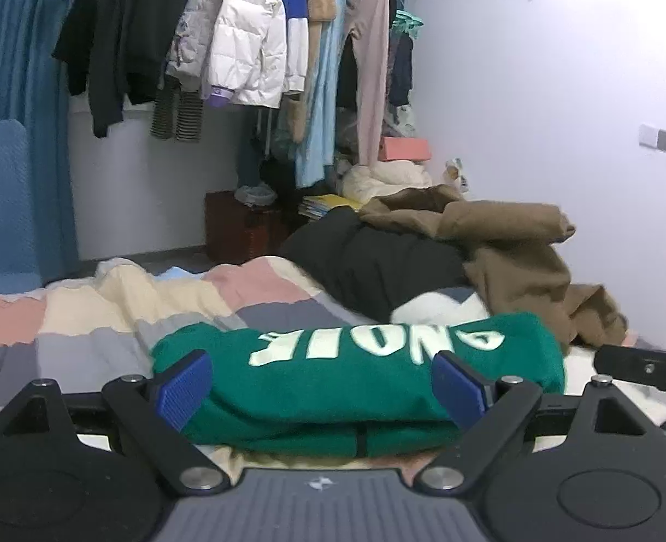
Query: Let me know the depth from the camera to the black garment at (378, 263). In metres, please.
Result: About 0.84 metres
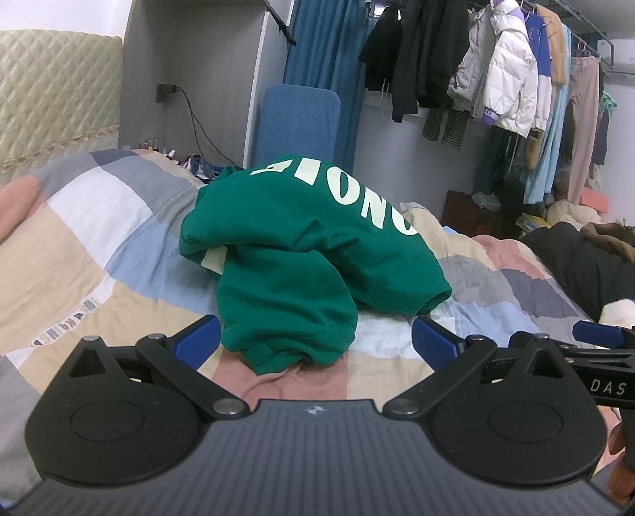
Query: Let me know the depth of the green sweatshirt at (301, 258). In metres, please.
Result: About 0.39 metres
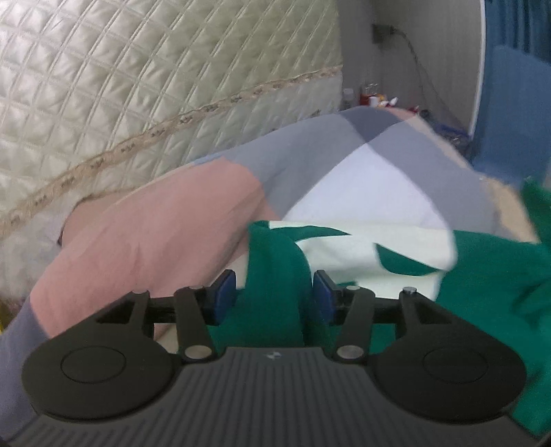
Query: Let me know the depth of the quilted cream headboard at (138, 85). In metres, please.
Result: About 0.35 metres
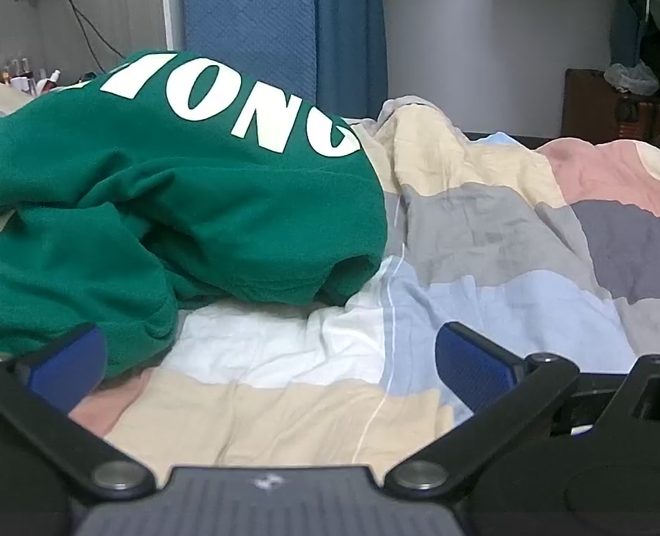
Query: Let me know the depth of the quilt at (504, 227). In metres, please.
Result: About 0.49 metres
